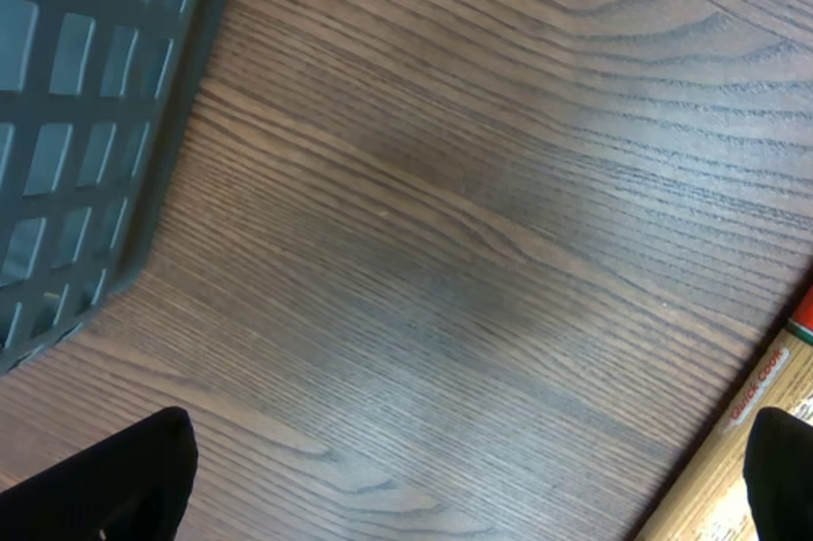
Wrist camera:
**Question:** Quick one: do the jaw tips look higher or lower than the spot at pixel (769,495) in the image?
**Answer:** The jaw tips are higher in the image.

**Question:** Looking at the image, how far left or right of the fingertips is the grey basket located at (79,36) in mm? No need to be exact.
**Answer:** For the grey basket: 121 mm to the left.

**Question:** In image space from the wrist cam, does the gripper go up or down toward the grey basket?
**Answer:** Up, in the camera frame.

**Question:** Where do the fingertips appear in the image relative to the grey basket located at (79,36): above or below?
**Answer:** The fingertips appear below the grey basket located at (79,36) in the image.

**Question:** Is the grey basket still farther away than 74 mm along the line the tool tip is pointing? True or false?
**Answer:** True.

